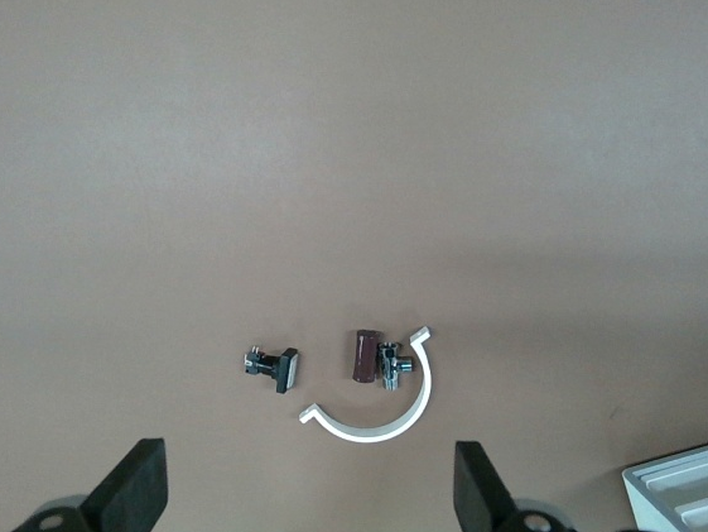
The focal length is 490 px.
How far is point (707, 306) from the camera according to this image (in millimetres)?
608

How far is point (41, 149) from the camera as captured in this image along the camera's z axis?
58.9 cm

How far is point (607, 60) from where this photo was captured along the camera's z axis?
567mm

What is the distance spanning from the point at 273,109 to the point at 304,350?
0.977 feet

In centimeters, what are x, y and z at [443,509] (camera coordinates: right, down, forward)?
(12.2, 33.2, 65.5)

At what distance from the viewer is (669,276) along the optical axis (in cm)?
60.2

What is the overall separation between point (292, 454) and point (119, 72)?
1.718 ft

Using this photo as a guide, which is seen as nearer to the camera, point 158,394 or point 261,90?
point 261,90

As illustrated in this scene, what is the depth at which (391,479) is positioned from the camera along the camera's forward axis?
0.649 m

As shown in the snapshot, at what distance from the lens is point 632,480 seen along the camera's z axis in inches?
24.20

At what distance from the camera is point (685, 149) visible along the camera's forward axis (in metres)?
0.580

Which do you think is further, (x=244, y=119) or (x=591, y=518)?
(x=591, y=518)

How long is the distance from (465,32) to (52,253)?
1.865 ft

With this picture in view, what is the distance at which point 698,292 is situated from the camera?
605 millimetres

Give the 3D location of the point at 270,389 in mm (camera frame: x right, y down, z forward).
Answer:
(-109, 162, 632)

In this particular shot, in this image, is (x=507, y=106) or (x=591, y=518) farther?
(x=591, y=518)

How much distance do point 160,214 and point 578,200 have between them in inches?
19.94

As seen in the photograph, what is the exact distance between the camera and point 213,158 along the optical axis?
58.8 cm

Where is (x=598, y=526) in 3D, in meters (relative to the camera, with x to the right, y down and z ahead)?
(0.332, 0.353, 0.655)

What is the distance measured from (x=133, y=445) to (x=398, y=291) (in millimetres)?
416

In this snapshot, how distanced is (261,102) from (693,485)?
0.710m
